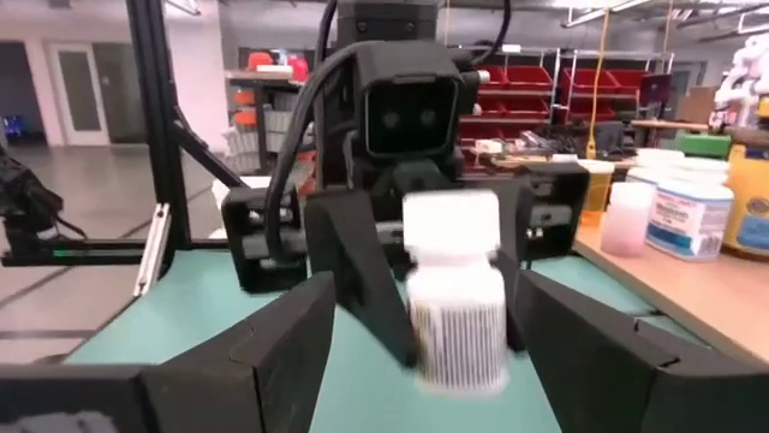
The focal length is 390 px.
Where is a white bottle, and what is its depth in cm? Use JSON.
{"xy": [454, 284], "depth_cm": 13.3}
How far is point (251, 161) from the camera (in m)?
2.552
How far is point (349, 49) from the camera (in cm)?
17.9
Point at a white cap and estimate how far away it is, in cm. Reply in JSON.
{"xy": [449, 217], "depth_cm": 14.1}
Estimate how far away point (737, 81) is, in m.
2.624
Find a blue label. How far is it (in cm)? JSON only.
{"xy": [753, 226], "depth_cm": 32.1}
